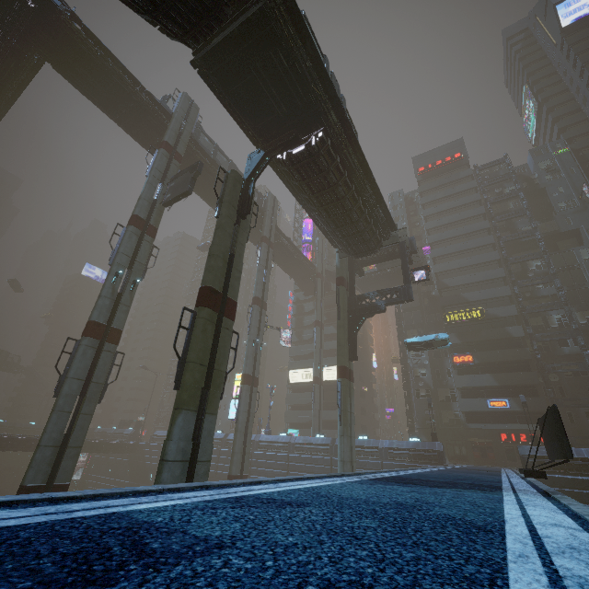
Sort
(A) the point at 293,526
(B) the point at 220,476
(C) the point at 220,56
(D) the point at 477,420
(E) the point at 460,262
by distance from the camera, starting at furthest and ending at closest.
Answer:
(E) the point at 460,262, (B) the point at 220,476, (D) the point at 477,420, (C) the point at 220,56, (A) the point at 293,526

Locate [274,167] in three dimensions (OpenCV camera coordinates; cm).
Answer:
(-138, -890, 2056)

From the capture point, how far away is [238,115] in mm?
16688

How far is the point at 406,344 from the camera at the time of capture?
31828 mm

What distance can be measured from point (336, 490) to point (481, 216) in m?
55.0

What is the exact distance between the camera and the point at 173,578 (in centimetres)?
136

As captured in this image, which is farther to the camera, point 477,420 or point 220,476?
point 220,476

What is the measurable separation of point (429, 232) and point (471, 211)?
7048 millimetres

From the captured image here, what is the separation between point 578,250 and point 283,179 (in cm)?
4531

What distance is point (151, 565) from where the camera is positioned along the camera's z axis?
148cm

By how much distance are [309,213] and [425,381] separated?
106 feet

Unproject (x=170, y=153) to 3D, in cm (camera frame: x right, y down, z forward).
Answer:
(-1154, -1317, 2745)

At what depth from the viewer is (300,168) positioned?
18125 mm

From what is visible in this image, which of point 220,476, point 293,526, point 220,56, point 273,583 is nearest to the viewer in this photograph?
point 273,583

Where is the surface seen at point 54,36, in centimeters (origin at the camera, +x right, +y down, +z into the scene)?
(-1950, -2100, 2395)

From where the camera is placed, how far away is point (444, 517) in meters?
3.15

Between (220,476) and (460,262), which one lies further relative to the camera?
(460,262)

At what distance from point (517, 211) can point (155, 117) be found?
170 feet

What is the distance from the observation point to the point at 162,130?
101 ft

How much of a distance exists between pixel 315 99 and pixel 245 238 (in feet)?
27.4

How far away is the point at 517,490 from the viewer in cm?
687

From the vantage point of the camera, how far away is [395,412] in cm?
7925

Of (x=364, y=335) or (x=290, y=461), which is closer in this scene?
(x=290, y=461)
